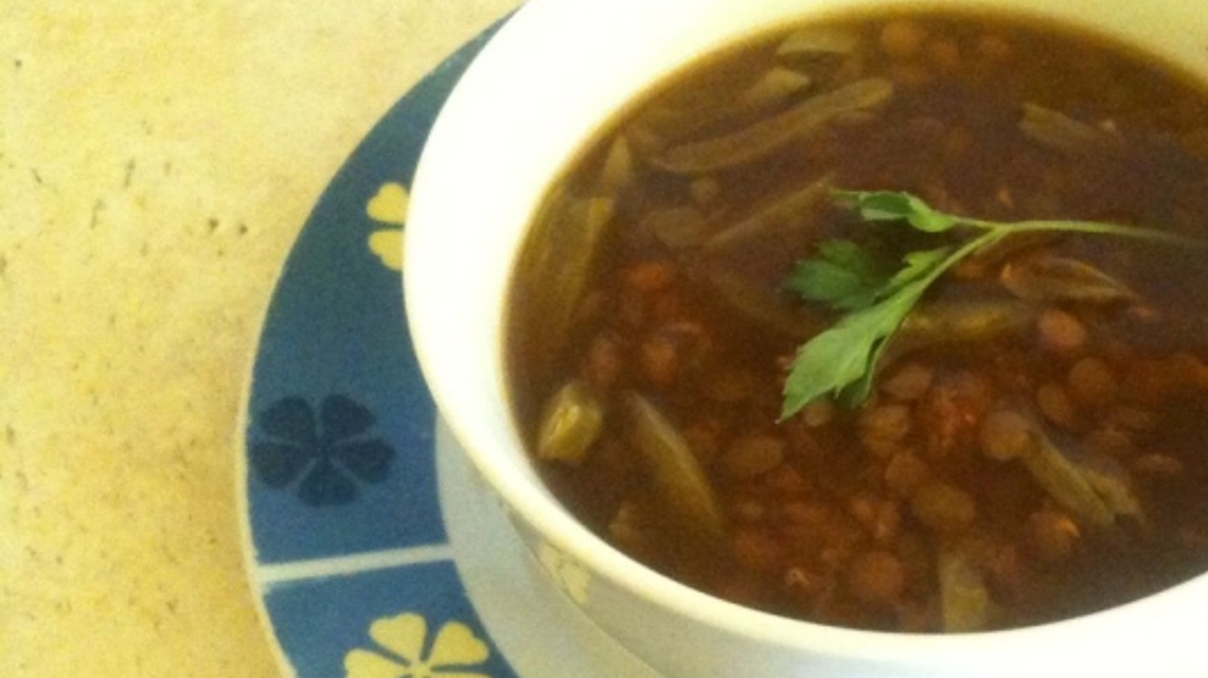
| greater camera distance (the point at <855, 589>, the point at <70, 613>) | The point at <70, 613> |
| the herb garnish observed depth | 320 millimeters |
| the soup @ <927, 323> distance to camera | 324 millimeters |
